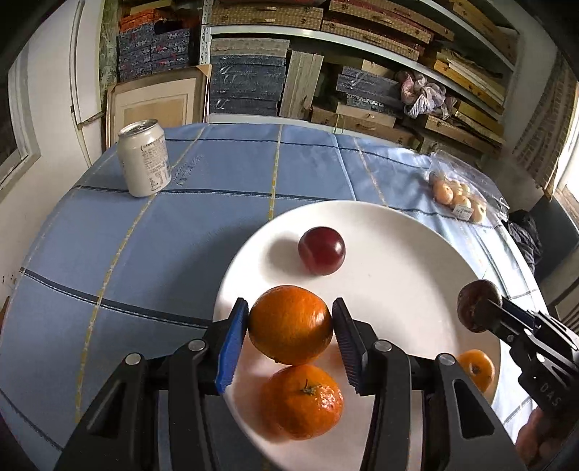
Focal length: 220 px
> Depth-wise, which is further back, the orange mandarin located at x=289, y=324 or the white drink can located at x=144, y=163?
white drink can
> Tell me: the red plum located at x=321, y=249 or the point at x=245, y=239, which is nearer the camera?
red plum located at x=321, y=249
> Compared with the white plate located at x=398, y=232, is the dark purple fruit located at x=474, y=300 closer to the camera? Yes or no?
yes
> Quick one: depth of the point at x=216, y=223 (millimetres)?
227
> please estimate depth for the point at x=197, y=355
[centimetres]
7.1
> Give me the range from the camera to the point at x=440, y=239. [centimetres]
21.0
